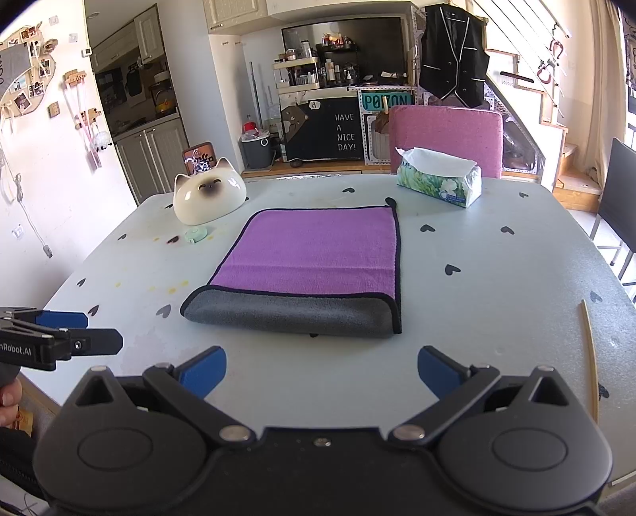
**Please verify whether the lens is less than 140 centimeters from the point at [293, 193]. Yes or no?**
Yes

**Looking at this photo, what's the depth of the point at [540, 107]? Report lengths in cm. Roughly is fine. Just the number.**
141

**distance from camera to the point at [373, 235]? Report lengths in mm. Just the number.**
488

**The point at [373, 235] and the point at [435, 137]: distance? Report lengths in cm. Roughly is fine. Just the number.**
145

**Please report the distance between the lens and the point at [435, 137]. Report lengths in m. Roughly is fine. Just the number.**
1.56

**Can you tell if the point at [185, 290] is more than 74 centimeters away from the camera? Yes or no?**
No

